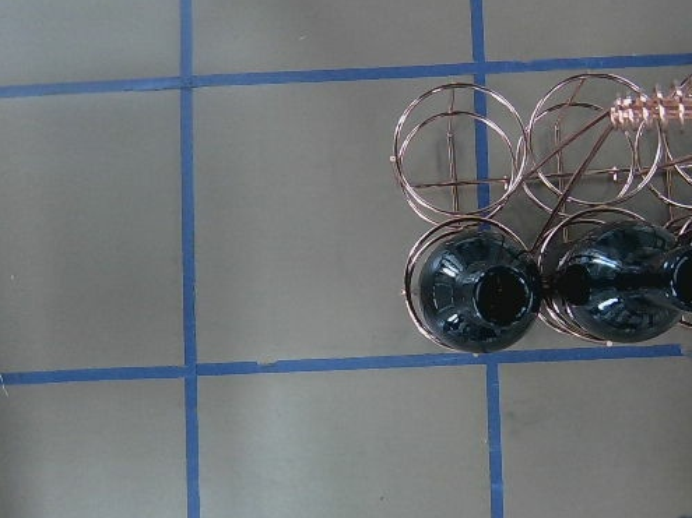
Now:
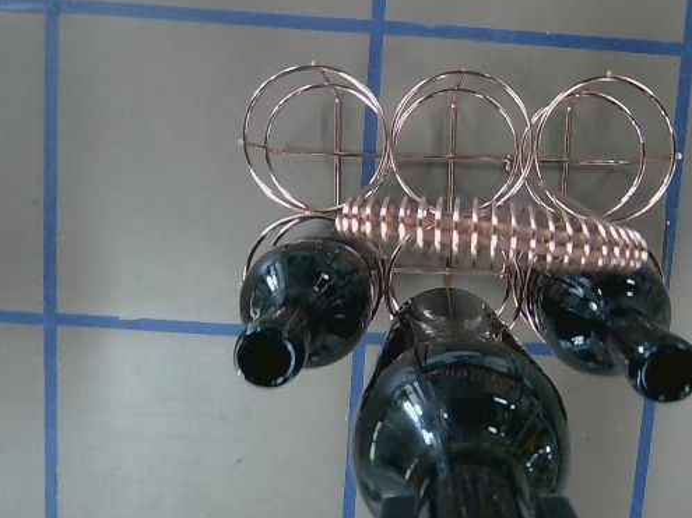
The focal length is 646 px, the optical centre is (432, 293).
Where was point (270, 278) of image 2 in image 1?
[447, 269]
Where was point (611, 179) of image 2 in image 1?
out of view
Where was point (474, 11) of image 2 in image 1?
[565, 45]
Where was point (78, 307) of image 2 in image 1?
[217, 356]
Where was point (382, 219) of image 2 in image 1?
[657, 101]
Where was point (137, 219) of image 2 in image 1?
[271, 266]
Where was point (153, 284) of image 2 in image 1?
[288, 325]
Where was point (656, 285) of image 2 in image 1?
out of view
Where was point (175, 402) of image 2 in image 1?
[315, 442]
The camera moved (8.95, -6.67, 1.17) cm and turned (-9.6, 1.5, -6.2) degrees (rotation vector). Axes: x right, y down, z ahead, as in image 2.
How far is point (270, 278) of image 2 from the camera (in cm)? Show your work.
Same point in image 1: (447, 269)
Lens distortion: small
Without the rotation = (447, 269) rotated by (9.6, -1.5, 6.2) degrees = (439, 160)
Parallax in x = 439 - 270 = 169 px
Pixels from centre = 439 - 432 = 7 px
Depth = (focal length * move right - pixels from centre * move ahead) / parallax = (646 * 8.95 - 7 * 1.17) / 169 = (5781.7 - 8.19) / 169 = 5773.51 / 169 = 34.2 cm
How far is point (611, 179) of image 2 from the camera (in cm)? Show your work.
Same point in image 1: out of view, so can't triangulate
Estimated depth ~ 49.5 cm
